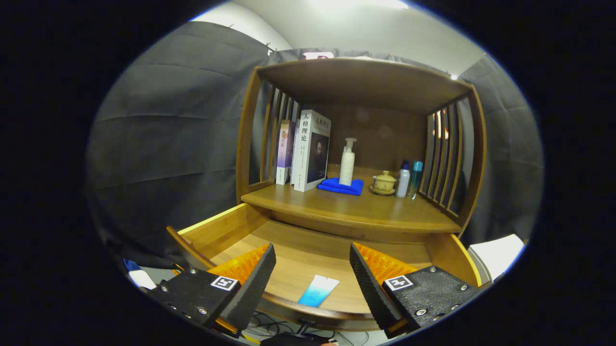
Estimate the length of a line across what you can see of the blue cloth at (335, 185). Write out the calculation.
Actual size ≈ 13.2 cm
Edges: (319, 184), (362, 187)
Apparent size = √((362 − 319)² + (187 − 184)²) = 43 px
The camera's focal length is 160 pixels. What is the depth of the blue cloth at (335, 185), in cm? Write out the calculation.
Distance = focal length × actual size / apparent size = 160 × 13.2 / 43 = 49.1 cm
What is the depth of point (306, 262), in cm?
27.8
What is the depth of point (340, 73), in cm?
29.1
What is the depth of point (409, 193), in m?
0.442
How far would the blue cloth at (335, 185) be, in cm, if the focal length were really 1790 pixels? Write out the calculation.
Distance = focal length × actual size / apparent size = 1790 × 13.2 / 43 = 549.5 cm
